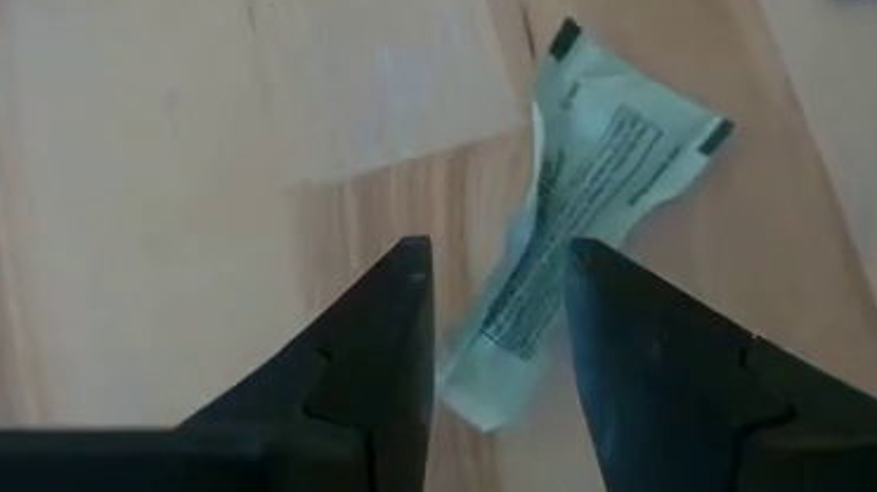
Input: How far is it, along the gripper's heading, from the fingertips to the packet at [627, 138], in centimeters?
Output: Around 1.8 cm to go.
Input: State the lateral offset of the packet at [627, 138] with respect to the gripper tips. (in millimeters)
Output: That's 21 mm to the right.
